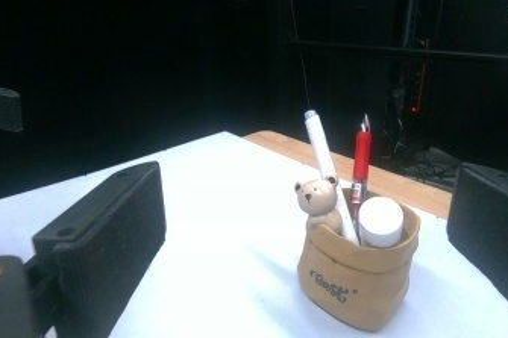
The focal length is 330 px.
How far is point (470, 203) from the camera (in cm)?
8.6
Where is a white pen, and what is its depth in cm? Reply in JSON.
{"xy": [313, 122], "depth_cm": 27.4}
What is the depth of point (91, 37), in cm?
102.2
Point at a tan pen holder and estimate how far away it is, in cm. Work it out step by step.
Position in the image: (354, 276)
Edges: (304, 250), (408, 273)
Apparent size = √((408 − 304)² + (273 − 250)²) = 107 px
True size ≈ 7.2 cm
Distance = focal length × true size ÷ apparent size = 330 × 7.2 ÷ 107 = 22.2 cm
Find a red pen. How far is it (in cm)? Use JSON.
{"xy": [364, 137], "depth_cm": 26.2}
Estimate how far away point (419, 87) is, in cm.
192.3
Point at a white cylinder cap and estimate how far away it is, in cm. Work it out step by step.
Position in the image: (379, 211)
Edges: (381, 197), (381, 246)
Apparent size = 246 − 197 = 49 px
True size ≈ 2.9 cm
Distance = focal length × true size ÷ apparent size = 330 × 2.9 ÷ 49 = 19.5 cm
